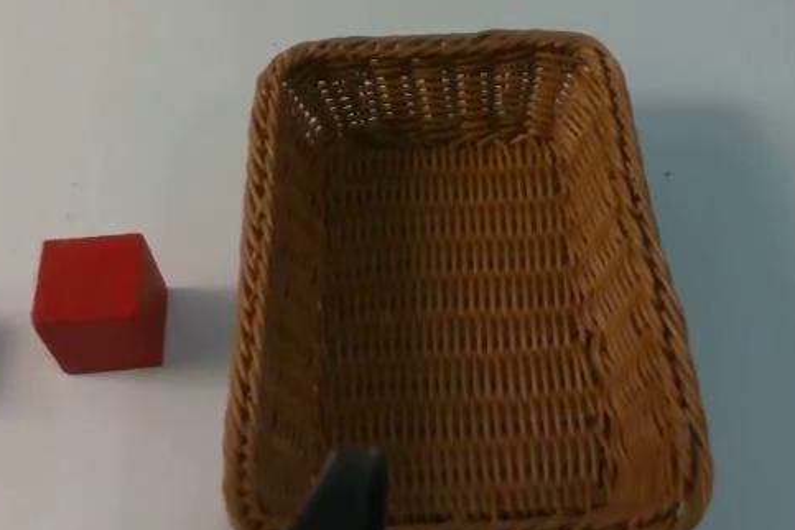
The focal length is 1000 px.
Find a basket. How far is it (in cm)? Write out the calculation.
Position in the image: (252, 323)
Edges: (237, 308), (674, 291)
Apparent size = sqrt((674 - 237)^2 + (308 - 291)^2) = 437 px
Physical size ≈ 20.0 cm
Depth = focal length * physical size / apparent size = 1000 * 20.0 / 437 = 45.8 cm
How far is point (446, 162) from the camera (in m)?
0.585
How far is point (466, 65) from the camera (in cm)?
56.3
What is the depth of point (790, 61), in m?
0.627
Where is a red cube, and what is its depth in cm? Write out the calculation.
Position in the image: (101, 302)
Edges: (32, 309), (167, 298)
Apparent size = sqrt((167 - 32)^2 + (309 - 298)^2) = 135 px
Physical size ≈ 6.9 cm
Depth = focal length * physical size / apparent size = 1000 * 6.9 / 135 = 51.1 cm
